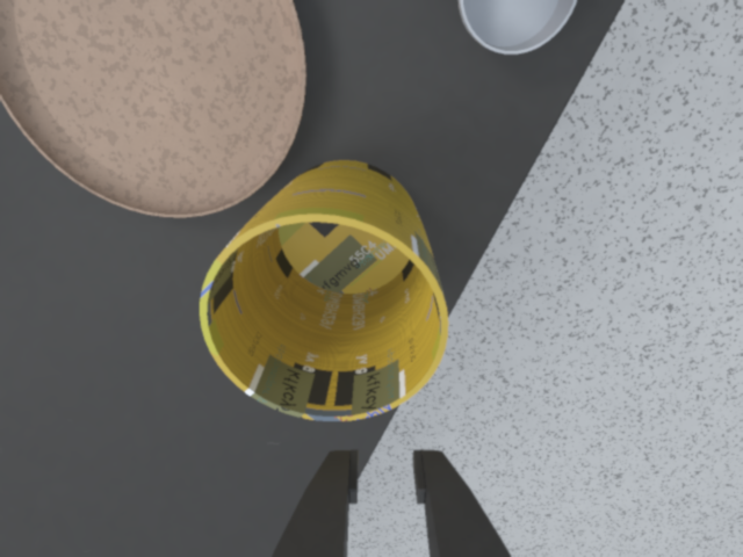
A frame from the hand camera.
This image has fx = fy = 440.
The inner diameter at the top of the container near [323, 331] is 82 millimeters.
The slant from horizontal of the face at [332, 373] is 88 degrees.
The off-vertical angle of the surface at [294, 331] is 3 degrees.
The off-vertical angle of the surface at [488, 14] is 90 degrees.
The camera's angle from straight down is 29 degrees.
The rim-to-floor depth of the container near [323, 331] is 88 millimeters.
